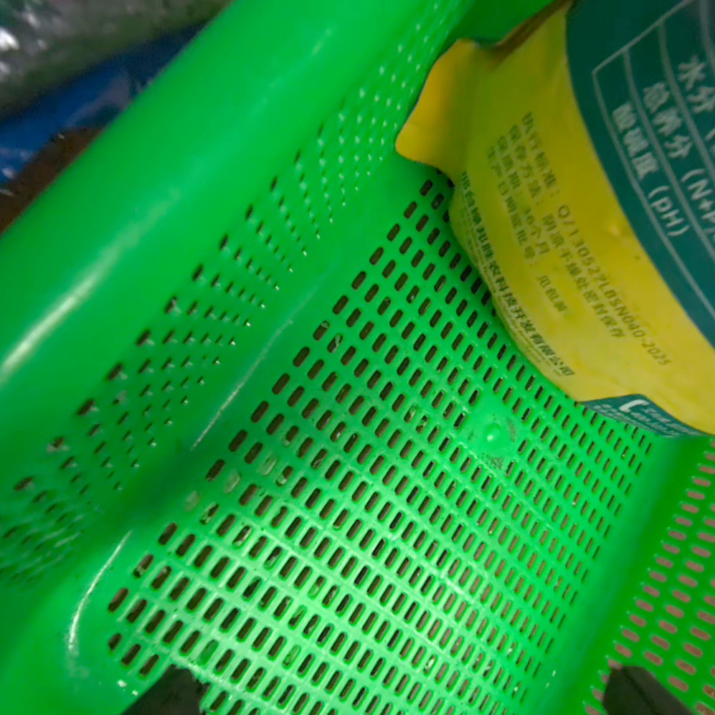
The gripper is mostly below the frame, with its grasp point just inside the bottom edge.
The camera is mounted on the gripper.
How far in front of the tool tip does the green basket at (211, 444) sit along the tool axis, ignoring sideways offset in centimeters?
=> 7.8
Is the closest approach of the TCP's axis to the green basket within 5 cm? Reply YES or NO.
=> NO.
